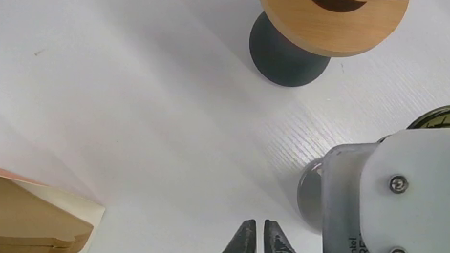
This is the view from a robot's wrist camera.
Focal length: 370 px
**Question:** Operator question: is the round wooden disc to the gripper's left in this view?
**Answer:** No.

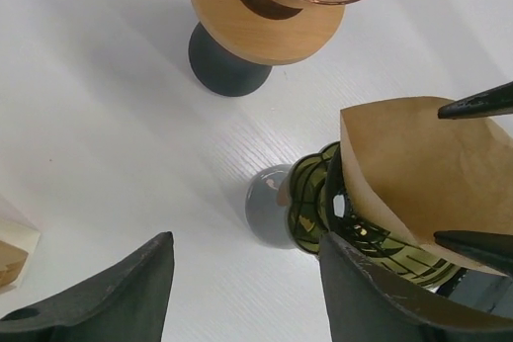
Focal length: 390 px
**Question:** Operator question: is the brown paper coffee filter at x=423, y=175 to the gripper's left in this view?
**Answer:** No.

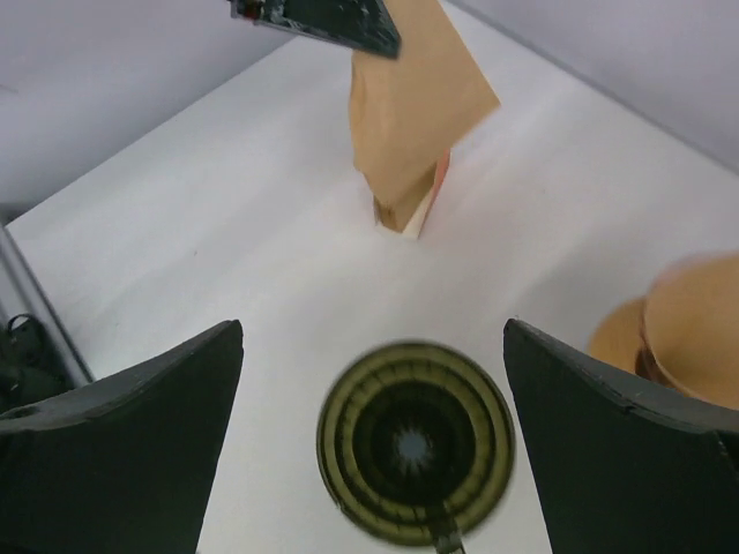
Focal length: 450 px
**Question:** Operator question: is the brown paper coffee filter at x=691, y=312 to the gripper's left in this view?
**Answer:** No.

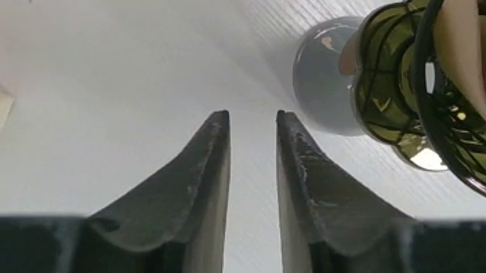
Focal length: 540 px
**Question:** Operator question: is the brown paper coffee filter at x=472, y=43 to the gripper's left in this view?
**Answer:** No.

